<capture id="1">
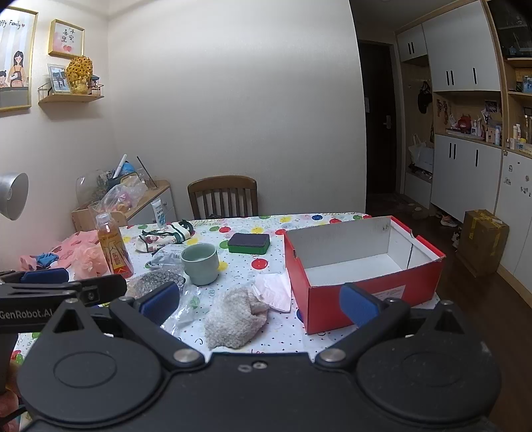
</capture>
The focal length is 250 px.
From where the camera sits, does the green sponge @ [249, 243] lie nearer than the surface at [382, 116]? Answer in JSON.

{"estimate": true}

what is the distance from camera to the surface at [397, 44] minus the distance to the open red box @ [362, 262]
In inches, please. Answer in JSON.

{"estimate_in": 59.4}

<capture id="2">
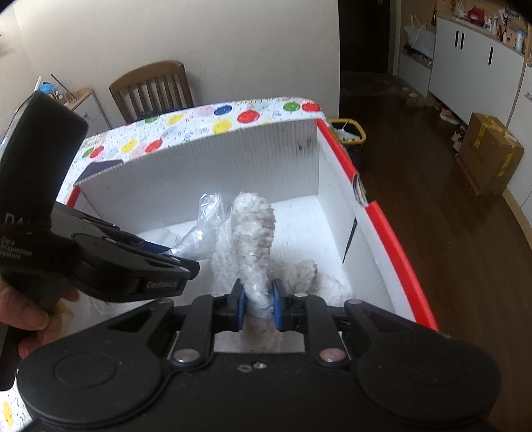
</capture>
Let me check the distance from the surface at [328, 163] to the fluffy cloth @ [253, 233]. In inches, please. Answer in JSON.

{"estimate_in": 4.1}

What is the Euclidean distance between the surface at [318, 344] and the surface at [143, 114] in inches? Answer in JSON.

{"estimate_in": 51.3}

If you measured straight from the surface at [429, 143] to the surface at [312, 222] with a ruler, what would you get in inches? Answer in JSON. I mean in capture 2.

{"estimate_in": 68.3}

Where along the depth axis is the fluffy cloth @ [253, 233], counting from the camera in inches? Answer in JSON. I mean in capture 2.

{"estimate_in": 5.9}

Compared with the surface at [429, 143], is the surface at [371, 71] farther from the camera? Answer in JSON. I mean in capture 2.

{"estimate": true}

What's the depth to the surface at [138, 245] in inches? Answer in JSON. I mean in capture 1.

{"estimate_in": 28.0}

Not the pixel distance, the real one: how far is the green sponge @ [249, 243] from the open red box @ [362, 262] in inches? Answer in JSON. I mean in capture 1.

{"estimate_in": 11.5}

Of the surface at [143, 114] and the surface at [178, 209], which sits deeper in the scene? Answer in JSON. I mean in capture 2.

{"estimate": "surface at [143, 114]"}

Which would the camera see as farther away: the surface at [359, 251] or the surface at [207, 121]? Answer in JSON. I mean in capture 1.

{"estimate": "surface at [207, 121]"}

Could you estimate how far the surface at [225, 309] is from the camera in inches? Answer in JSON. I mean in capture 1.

{"estimate_in": 16.3}

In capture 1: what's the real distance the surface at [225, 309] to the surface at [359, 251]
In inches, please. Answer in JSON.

{"estimate_in": 13.3}

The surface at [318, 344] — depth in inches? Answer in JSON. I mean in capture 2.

{"estimate_in": 2.6}

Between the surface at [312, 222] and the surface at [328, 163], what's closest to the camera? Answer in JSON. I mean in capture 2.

{"estimate": "surface at [328, 163]"}

